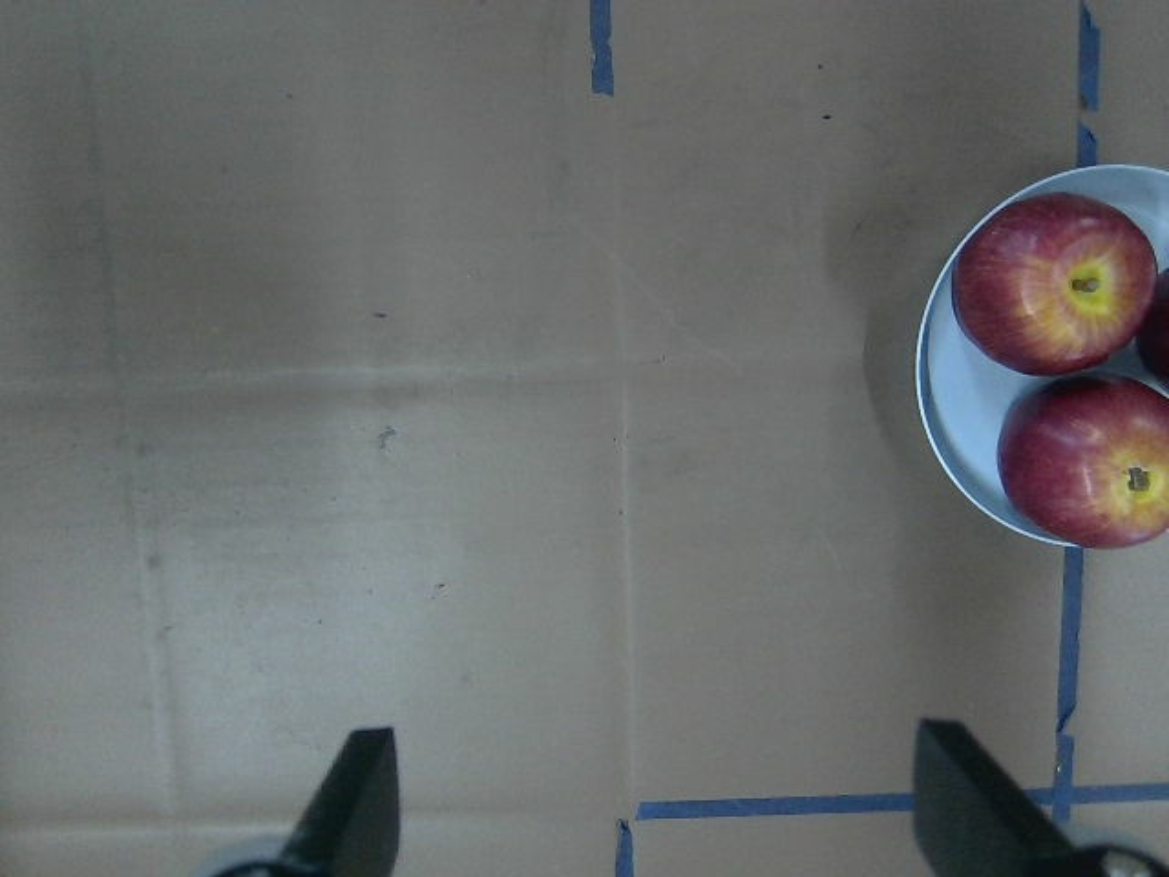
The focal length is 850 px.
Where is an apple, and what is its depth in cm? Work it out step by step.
Location: (1056, 273)
Edge pixels: (1054, 194), (1054, 375)
Size in the image = 375 - 194 = 181 px
Real size: about 7.7 cm
Distance = focal length * real size / size in the image = 850 * 7.7 / 181 = 36.2 cm
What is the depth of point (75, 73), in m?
0.41
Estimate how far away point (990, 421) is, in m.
0.42
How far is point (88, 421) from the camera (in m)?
0.43
